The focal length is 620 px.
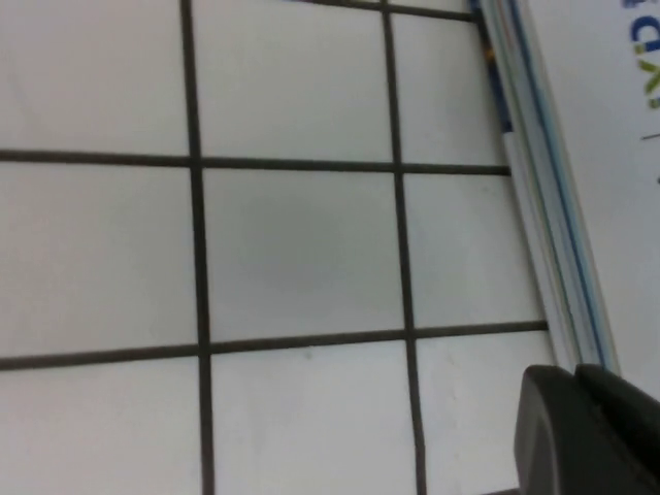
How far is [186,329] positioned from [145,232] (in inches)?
0.96

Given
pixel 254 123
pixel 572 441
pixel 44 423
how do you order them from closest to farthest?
pixel 572 441 → pixel 44 423 → pixel 254 123

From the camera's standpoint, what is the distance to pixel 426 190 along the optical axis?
0.173 m

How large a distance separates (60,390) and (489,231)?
0.118 metres

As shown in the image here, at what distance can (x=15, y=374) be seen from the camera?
0.432 ft

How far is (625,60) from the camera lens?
0.169m

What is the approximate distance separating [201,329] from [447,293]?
2.64 inches

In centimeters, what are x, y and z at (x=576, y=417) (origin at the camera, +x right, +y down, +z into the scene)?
(3.6, 2.3, 9.1)

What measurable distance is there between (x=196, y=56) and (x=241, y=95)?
0.047 ft

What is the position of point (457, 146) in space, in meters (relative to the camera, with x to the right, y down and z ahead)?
(0.038, -0.031, 0.178)

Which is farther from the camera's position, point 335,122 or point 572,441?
point 335,122

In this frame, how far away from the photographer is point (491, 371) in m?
0.171

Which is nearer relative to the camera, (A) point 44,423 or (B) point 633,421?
(B) point 633,421

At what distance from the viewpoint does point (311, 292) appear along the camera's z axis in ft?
0.515

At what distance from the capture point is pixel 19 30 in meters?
0.143

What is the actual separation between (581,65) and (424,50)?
0.042 metres

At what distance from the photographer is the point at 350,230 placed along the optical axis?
16.3 centimetres

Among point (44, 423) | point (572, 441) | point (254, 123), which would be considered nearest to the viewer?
point (572, 441)

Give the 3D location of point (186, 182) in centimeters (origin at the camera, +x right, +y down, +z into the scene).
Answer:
(-3.4, -1.8, 15.0)

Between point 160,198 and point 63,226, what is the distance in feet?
0.072

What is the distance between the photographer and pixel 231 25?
0.527 ft

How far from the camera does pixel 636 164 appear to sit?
0.166 meters
